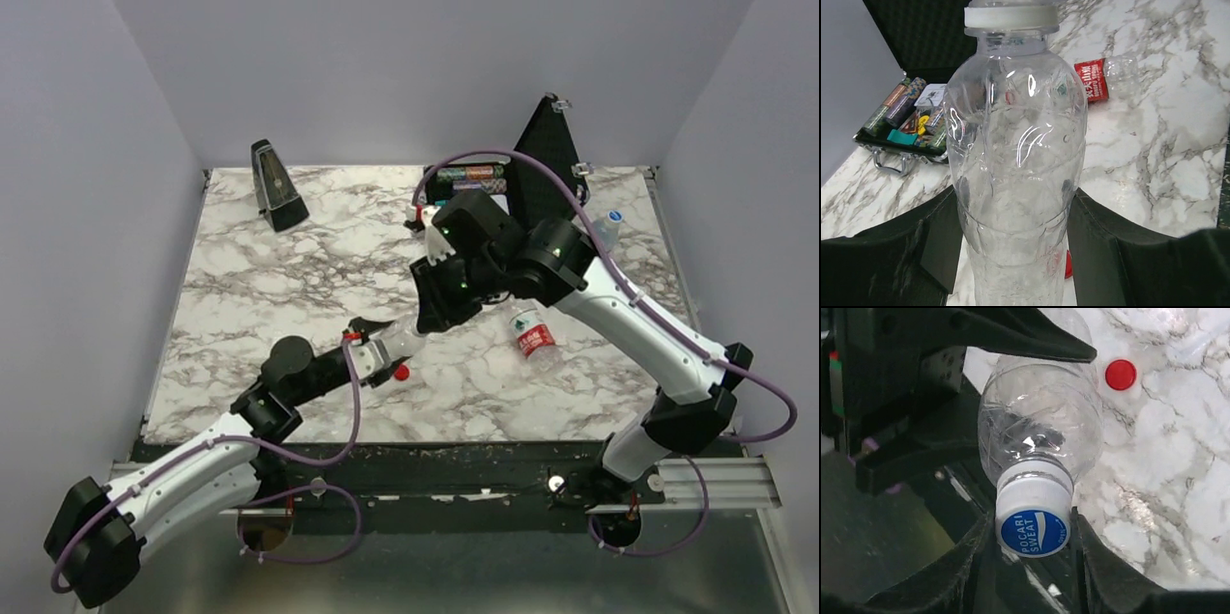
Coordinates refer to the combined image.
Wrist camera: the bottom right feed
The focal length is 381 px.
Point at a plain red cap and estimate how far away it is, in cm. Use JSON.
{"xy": [1121, 375], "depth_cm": 38.8}
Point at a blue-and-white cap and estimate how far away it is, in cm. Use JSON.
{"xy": [1033, 522], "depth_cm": 13.6}
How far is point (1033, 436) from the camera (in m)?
0.165
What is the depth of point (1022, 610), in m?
0.488
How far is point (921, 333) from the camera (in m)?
0.161
